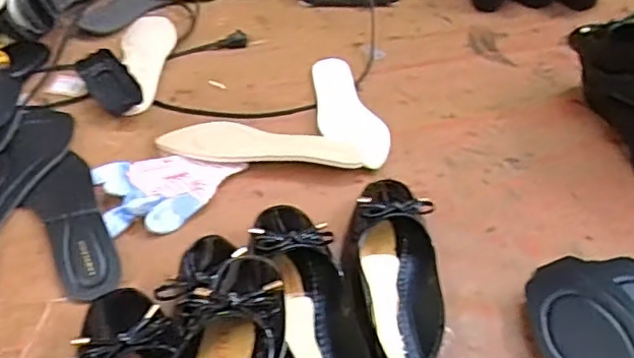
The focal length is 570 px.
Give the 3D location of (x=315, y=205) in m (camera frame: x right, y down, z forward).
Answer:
(-0.002, 0.029, 0.606)

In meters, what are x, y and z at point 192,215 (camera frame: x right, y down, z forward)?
(-0.125, 0.036, 0.574)

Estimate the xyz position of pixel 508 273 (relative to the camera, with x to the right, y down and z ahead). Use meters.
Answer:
(0.190, 0.093, 0.567)

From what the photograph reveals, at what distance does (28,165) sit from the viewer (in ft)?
1.96

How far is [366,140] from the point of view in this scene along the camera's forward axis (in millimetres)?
685

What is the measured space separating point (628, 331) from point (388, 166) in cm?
29.3

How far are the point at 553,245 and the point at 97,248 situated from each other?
0.46 m

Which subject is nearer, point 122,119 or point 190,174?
point 190,174

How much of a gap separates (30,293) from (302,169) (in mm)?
298

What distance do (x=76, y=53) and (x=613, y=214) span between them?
0.70m

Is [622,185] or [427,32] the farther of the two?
[427,32]

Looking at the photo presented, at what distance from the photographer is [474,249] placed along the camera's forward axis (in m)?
0.59

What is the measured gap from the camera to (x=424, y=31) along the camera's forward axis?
932 millimetres

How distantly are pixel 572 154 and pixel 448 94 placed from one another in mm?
186

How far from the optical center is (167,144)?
2.167 ft

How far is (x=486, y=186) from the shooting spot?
2.176ft

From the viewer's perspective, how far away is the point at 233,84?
78.1 cm

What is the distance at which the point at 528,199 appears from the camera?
64.9 centimetres

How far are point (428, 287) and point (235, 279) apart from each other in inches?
7.27

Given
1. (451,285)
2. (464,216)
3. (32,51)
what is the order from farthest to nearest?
1. (32,51)
2. (464,216)
3. (451,285)

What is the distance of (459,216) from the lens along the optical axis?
0.62 meters

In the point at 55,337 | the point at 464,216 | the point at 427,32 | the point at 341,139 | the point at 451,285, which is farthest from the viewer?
the point at 427,32

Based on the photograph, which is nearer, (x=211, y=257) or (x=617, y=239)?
(x=211, y=257)
